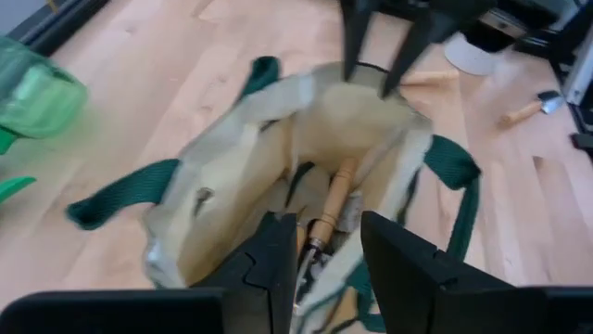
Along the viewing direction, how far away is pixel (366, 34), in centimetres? Close to 17.9 cm.
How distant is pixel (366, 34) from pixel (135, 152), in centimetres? approx 25.5 cm
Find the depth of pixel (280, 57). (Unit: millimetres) 424 mm.
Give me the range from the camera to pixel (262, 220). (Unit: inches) Depth: 10.4 in.
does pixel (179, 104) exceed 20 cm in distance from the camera yes
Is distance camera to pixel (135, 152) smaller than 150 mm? no
